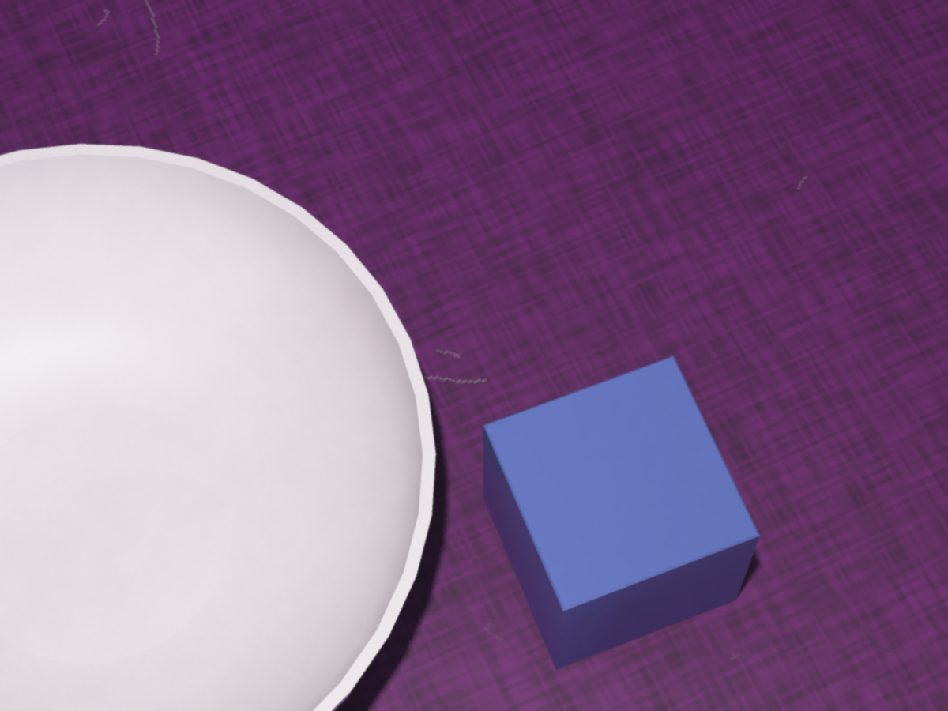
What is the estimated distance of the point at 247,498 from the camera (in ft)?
1.687

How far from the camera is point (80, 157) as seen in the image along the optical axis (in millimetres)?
507

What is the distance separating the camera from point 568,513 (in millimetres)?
465

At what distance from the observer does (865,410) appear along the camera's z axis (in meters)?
0.529

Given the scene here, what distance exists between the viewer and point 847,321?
21.24 inches

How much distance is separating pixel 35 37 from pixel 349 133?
0.097 metres

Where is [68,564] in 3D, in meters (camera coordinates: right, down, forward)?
(-0.102, 0.053, 0.507)

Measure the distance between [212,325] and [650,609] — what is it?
0.451 ft

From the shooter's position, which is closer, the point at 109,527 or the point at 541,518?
the point at 541,518

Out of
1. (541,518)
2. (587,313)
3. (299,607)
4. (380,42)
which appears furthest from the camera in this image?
(380,42)

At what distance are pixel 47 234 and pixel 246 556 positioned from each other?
0.099 meters

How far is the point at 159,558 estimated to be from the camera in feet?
1.666

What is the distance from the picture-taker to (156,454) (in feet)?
1.705

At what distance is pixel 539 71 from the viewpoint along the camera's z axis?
1.879 ft

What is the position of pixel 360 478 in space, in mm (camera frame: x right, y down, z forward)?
(-28, 31, 501)

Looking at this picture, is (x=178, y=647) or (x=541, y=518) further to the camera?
(x=178, y=647)

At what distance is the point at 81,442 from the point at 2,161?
75 mm

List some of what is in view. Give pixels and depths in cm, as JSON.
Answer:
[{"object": "block", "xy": [616, 511], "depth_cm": 46.5}]
